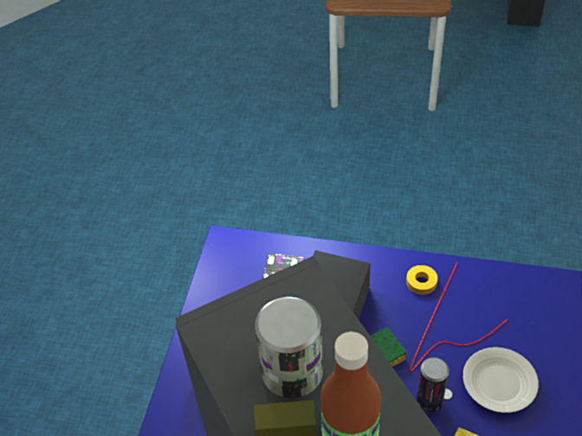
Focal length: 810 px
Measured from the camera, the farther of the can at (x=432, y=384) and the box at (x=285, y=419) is the can.
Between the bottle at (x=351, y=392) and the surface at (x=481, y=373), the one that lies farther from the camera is the surface at (x=481, y=373).
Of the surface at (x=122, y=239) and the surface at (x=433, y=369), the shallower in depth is the surface at (x=433, y=369).
